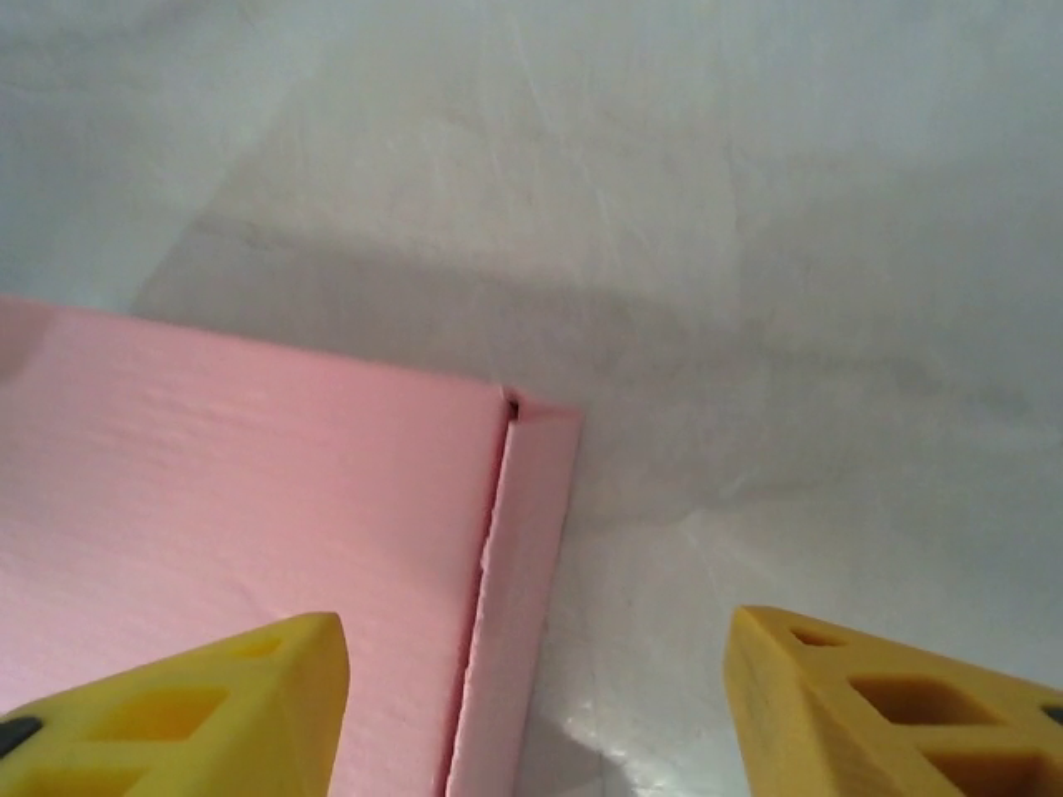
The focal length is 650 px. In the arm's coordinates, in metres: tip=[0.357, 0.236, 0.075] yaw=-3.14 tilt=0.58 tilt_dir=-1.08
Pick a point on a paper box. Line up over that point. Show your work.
Paper box: pixel (205, 488)
Going straight down, the gripper lands at: (610, 564)
Offset right in the picture ≈ -0.079 m
Offset up in the picture ≈ 0.019 m
Picture right, in the arm's axes = (cos(yaw), sin(yaw)) = (cos(-3.14), sin(-3.14)) = (-1.000, -0.002)
Picture up, in the arm's axes = (-sin(yaw), cos(yaw)) = (0.002, -1.000)
Move = offset right × picture right + offset up × picture up = -0.079 × (-1.000, -0.002) + 0.019 × (0.002, -1.000) = (0.079, -0.019) m
Goal = tip + move = (0.357, 0.236) + (0.079, -0.019) = (0.436, 0.217) m
Length of the move = √(0.079² + (-0.019)²) = 0.081 m
Lined up to begin with (within 0.02 m)? 0.081 ≥ 0.02, so no
